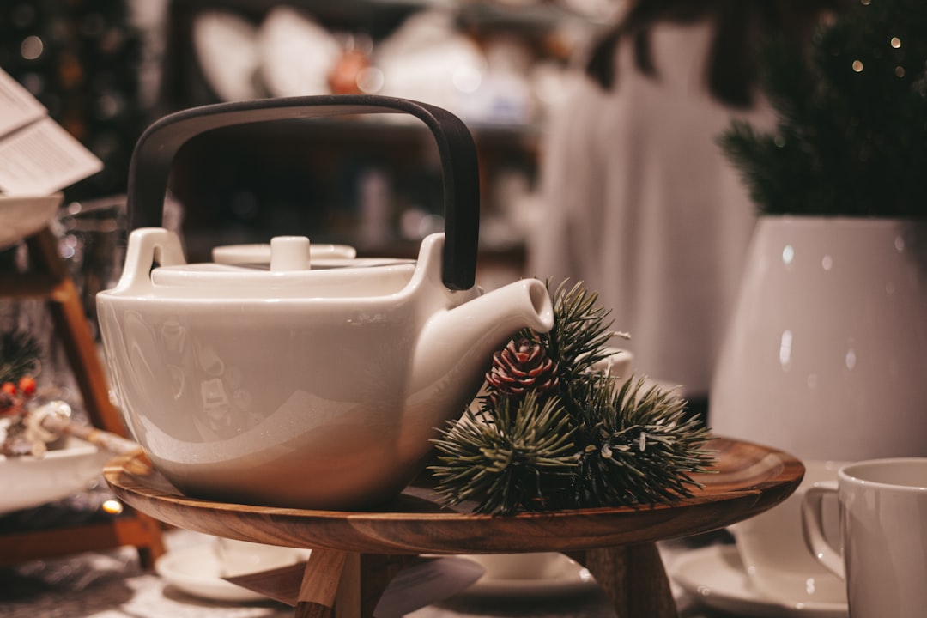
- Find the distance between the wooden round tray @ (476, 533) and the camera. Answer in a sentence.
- In this image, the depth of the wooden round tray @ (476, 533) is roughly 69.6 centimetres.
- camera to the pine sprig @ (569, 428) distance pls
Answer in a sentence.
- The camera is separated from the pine sprig @ (569, 428) by 75.4 centimetres.
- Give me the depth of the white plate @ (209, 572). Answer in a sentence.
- In camera coordinates, the white plate @ (209, 572) has a depth of 97.1 centimetres.
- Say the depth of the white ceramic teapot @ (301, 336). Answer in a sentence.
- The scene depth at the white ceramic teapot @ (301, 336) is 72.8 centimetres.
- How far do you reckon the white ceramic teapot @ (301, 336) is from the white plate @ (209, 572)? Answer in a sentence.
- From the white ceramic teapot @ (301, 336) to the white plate @ (209, 572) it is 30.2 centimetres.
